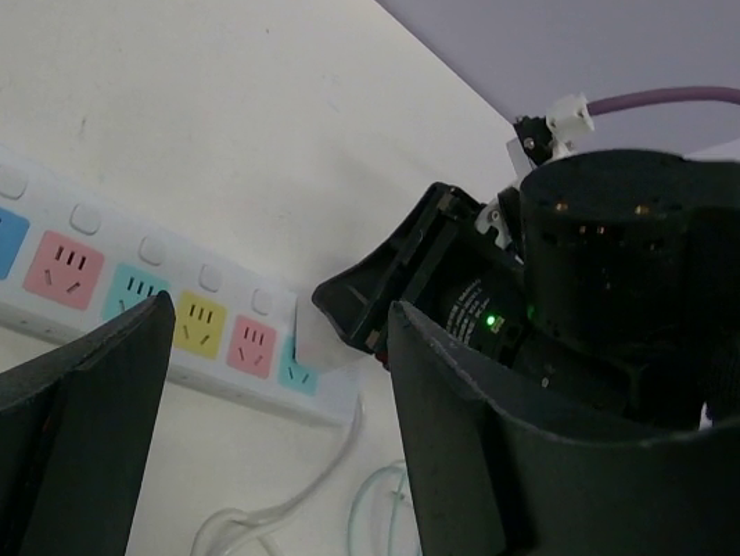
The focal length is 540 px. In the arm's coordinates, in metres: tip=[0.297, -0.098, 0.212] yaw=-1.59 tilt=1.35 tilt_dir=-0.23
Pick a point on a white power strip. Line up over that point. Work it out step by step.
White power strip: at (4, 243)
Going straight down, the gripper lands at: (33, 378)
Error right in the image ~ -0.034 m
Error up in the image ~ 0.059 m
Image right, in the arm's axes = (cos(yaw), sin(yaw)) = (cos(-1.59), sin(-1.59)) = (-0.019, -1.000)
Image up, in the arm's axes = (-sin(yaw), cos(yaw)) = (1.000, -0.019)
Move = error right * image right + error up * image up = -0.034 * (-0.019, -1.000) + 0.059 * (1.000, -0.019) = (0.060, 0.033) m
Target = tip + move = (0.297, -0.098) + (0.060, 0.033) = (0.357, -0.065) m
Distance to move = sqrt(0.060**2 + 0.033**2) = 0.068 m
Lined up before the move (within 0.02 m)? 0.068 >= 0.02, so no
